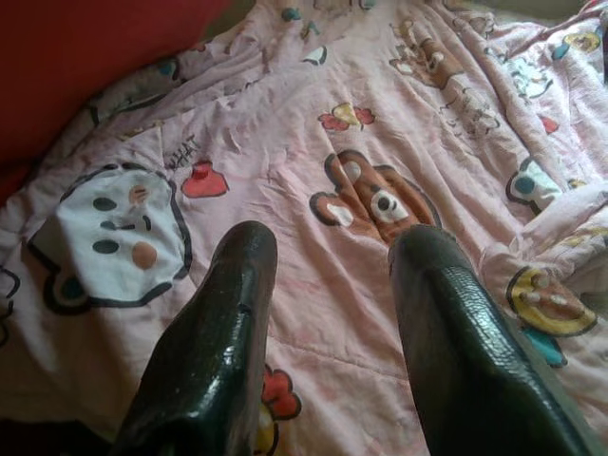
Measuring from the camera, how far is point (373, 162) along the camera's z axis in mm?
597

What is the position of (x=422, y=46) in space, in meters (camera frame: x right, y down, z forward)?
(0.290, -0.441, 0.915)

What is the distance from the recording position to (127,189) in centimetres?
45.7

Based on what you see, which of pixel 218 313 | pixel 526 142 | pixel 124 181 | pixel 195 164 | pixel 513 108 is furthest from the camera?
pixel 513 108

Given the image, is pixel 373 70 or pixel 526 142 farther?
pixel 373 70

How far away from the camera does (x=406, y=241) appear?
0.090 metres

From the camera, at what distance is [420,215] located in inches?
20.94

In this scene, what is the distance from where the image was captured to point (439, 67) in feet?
2.715

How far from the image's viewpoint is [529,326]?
0.336 metres

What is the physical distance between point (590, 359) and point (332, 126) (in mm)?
471

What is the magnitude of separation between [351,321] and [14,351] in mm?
335

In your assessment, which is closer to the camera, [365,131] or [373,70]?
[365,131]

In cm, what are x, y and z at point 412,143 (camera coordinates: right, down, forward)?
(18.4, -14.1, 63.6)

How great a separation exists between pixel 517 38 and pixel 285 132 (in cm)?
81.7

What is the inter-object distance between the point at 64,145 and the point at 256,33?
0.444 metres

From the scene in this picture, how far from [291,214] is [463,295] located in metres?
0.437

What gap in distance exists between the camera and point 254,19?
0.816 metres

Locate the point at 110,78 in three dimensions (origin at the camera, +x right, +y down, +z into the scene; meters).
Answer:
(-0.296, -0.231, 0.586)

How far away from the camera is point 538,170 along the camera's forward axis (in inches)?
23.14

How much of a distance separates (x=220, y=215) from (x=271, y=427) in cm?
25.2

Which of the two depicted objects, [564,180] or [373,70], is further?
[373,70]

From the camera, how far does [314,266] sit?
449 mm

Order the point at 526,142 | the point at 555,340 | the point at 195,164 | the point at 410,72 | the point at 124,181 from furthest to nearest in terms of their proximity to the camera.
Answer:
the point at 410,72, the point at 526,142, the point at 195,164, the point at 124,181, the point at 555,340
